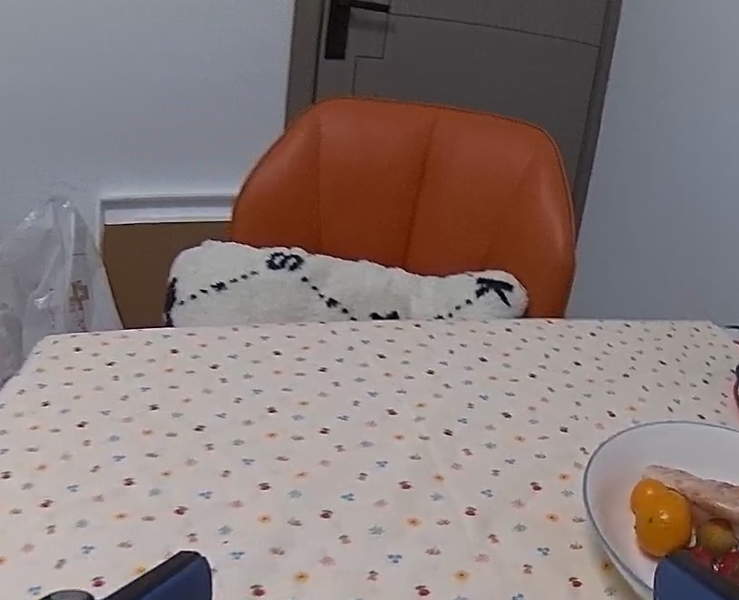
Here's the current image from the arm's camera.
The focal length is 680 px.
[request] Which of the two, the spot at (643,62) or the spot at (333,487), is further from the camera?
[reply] the spot at (643,62)
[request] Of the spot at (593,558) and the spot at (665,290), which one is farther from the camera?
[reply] the spot at (665,290)
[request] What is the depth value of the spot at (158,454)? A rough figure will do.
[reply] about 42 cm
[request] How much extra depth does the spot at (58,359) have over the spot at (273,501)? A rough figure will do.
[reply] about 14 cm
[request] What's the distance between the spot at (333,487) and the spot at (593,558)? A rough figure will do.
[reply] about 16 cm
